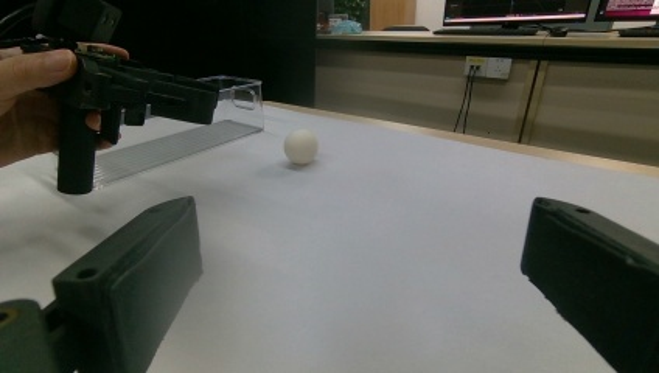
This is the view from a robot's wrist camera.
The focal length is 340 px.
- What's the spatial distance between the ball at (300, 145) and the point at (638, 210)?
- 31.8 centimeters
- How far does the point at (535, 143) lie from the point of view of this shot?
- 140.5 centimeters
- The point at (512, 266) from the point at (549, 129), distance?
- 139.4 centimeters
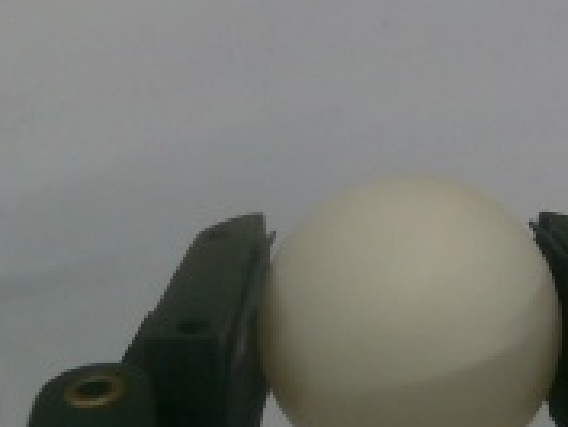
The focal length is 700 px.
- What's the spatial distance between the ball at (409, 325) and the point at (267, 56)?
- 18.5 centimeters
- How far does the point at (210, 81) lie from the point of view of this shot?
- 24.1 centimeters
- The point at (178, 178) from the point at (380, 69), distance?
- 8.3 centimeters
